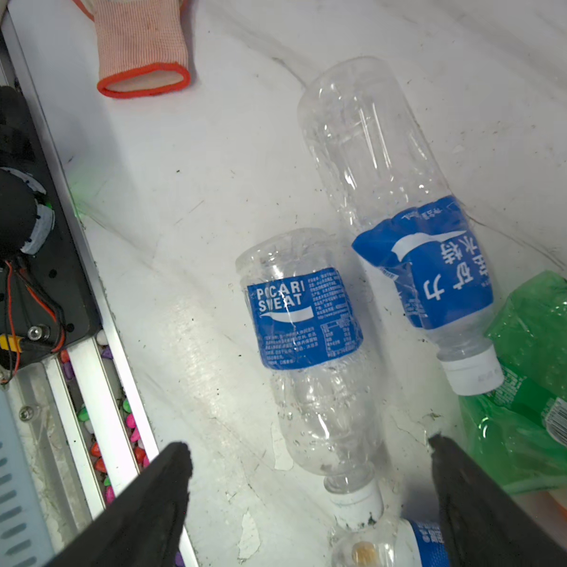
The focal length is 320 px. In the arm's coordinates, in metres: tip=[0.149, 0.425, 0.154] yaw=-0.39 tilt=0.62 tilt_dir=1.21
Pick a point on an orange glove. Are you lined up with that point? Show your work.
Orange glove: pixel (143, 54)
Where the gripper would land if lowered straight down: (306, 399)
Offset right in the image ≈ -0.125 m
Offset up in the image ≈ 0.232 m
Image right, in the arm's axes = (cos(yaw), sin(yaw)) = (cos(-0.39), sin(-0.39)) = (0.925, -0.380)
Image up, in the arm's axes = (-sin(yaw), cos(yaw)) = (0.380, 0.925)
Move = offset right × image right + offset up × image up = -0.125 × (0.925, -0.380) + 0.232 × (0.380, 0.925) = (-0.027, 0.262) m
New position = tip + move = (0.149, 0.425) + (-0.027, 0.262) = (0.122, 0.687) m
Length of the move = √((-0.027)² + 0.262²) = 0.263 m
Lined up (within 0.02 m)? 0.263 ≥ 0.02, so no
